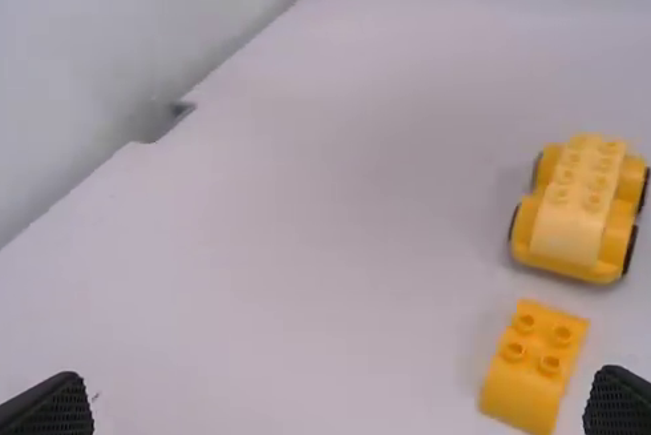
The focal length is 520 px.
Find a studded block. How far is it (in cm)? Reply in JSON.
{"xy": [536, 370], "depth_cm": 22.4}
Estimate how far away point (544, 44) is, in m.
0.452
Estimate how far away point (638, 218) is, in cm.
29.7
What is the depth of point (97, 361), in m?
0.302
